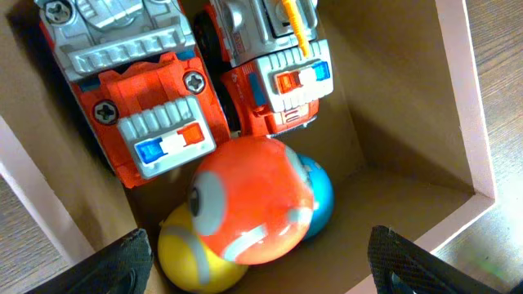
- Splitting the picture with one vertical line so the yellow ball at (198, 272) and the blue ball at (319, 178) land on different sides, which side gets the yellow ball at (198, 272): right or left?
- left
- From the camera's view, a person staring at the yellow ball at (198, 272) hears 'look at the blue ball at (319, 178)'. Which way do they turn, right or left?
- right
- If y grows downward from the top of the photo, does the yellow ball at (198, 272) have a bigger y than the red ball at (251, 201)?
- yes
